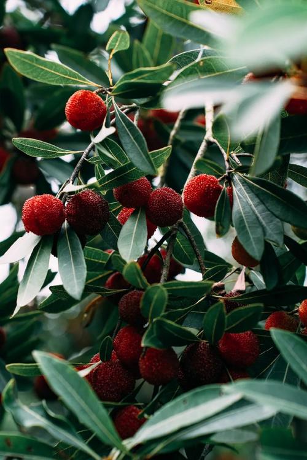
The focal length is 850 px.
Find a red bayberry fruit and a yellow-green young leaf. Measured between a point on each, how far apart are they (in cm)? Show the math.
Red bayberry fruit: at (199, 365), depth ≈ 47.5 cm
Yellow-green young leaf: at (45, 70), depth ≈ 52.2 cm
Offset across the image ≈ 19.7 cm
Depth offset = 52.2 − 47.5 = 4.7 cm
Straight-line distance = √(offset across the image² + depth offset²) = √(19.7² + 4.7²) = 20.3 cm
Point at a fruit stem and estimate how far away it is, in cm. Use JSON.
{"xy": [194, 247], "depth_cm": 52.6}
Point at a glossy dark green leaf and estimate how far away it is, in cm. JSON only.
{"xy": [71, 262], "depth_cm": 49.8}
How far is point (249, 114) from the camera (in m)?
0.40
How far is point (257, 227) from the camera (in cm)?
49.5
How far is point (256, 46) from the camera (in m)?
0.37
